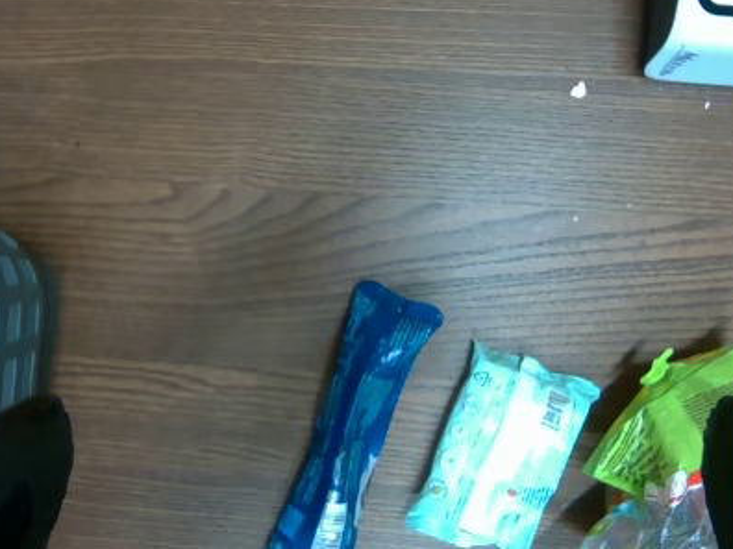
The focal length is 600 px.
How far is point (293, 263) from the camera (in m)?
0.413
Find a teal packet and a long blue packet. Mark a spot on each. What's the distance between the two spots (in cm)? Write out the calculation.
Teal packet: pixel (521, 407), depth ≈ 37.3 cm
Long blue packet: pixel (395, 324), depth ≈ 37.7 cm
Offset across the image ≈ 9.4 cm
Depth offset = 37.7 - 37.3 = 0.4 cm
Total distance = sqrt(offset across the image^2 + depth offset^2) = sqrt(9.4^2 + 0.4^2) = 9.4 cm
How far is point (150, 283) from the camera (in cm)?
41.4
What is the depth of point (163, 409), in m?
0.408
